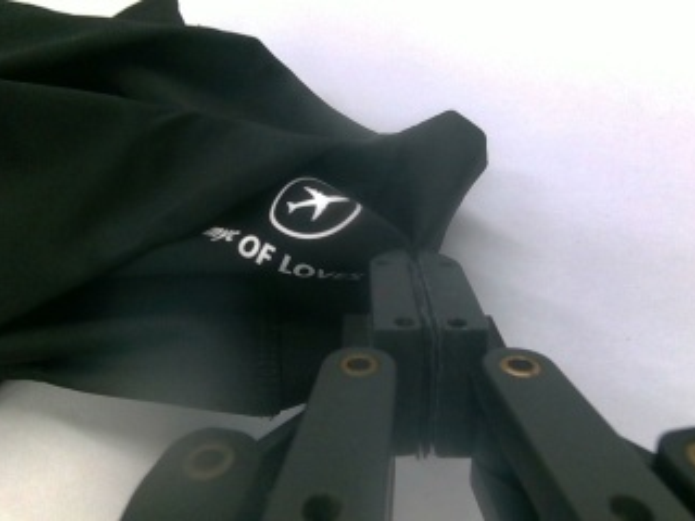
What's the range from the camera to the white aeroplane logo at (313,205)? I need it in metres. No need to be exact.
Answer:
0.12 metres
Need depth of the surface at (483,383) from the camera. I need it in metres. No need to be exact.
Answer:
0.07 metres
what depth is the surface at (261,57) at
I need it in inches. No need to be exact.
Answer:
7 inches
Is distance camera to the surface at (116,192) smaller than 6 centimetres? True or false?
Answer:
false
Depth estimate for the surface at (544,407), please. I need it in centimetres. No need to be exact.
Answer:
6 centimetres
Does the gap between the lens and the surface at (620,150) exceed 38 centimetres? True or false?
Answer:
false
